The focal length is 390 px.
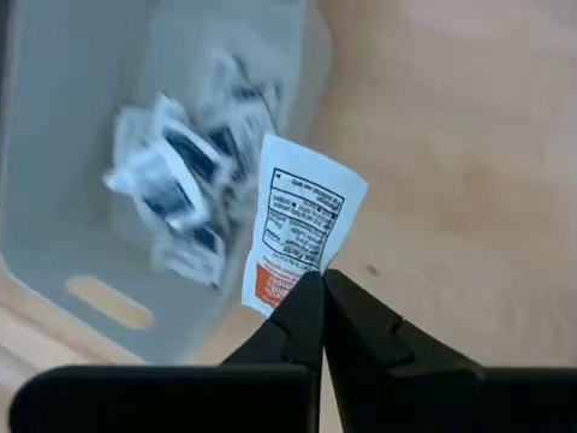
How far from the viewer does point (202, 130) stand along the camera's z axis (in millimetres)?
224

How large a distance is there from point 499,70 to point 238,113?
13.1 cm

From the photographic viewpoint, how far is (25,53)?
0.604 feet

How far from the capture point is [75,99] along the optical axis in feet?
0.714

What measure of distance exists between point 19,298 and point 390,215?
12.83 inches

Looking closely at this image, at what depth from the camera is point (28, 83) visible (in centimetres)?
19.1

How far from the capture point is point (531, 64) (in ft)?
0.574

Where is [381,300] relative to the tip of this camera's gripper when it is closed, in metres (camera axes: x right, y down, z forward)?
(0.044, 0.028, 0.110)

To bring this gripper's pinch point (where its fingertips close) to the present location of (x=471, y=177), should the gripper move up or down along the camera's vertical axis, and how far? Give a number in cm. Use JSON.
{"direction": "up", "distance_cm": 3.8}

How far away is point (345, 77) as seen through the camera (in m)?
0.204

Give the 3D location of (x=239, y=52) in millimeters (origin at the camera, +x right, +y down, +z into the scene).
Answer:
(-28, -94, 222)

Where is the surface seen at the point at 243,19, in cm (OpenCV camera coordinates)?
(-2.5, -11.1, 21.8)

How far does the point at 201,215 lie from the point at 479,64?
0.155 metres

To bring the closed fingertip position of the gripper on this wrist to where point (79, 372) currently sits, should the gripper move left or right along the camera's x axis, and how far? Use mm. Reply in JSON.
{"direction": "left", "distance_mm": 27}

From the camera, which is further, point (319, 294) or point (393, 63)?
point (393, 63)

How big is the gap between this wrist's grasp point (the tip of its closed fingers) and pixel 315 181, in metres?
0.031

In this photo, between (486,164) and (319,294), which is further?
(486,164)

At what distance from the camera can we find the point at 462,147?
0.191 metres

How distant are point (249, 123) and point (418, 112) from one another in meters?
0.090

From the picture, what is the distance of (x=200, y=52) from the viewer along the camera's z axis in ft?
0.758

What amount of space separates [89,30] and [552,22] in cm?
22.7

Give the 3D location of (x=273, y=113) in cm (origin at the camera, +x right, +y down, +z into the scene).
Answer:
(-0.9, -5.8, 21.9)

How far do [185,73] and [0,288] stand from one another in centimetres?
27.0

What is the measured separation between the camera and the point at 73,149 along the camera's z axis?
0.231m
